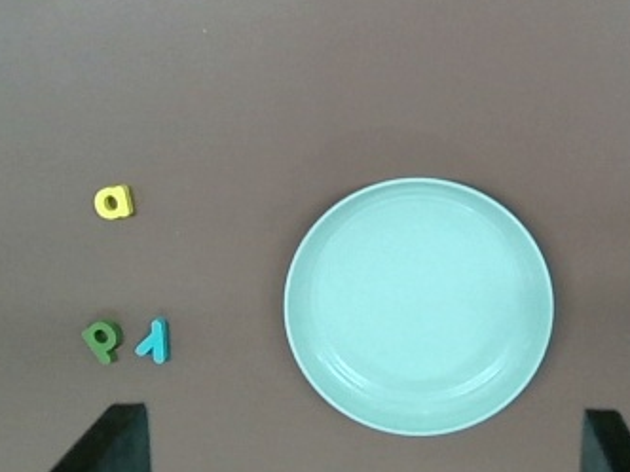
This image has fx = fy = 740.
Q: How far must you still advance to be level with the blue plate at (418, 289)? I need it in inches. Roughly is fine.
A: Approximately 15 inches
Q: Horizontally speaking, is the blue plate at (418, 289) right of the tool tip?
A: Yes
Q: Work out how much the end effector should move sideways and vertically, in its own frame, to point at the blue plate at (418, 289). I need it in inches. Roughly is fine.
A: Right 1 inch and down 3 inches
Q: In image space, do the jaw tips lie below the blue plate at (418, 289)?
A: Yes
